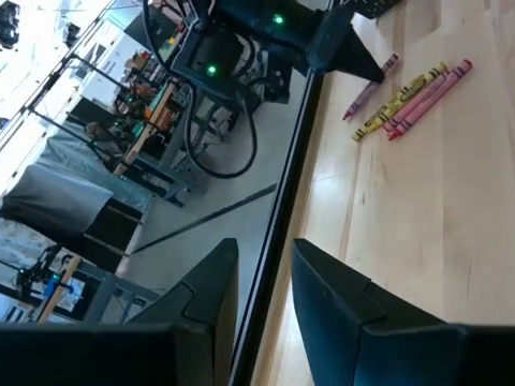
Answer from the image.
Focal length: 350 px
If the goal is to widen the gap to the yellow crayon @ column 418, row 84, should the gripper travel up or down in the image? Answer in JSON. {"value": "down"}
Which lateral direction should the end effector move to line up with the yellow crayon @ column 418, row 84? Answer in JSON. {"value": "right"}
Given the location of the yellow crayon @ column 418, row 84, what camera-frame translation (left/right, up/down, forward/back) would bring the red crayon @ column 390, row 127 to it? (in mm) Roughly is fine. Use signs: + is right and down and forward. Answer in JSON. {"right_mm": 27, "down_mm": -42, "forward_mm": -5}
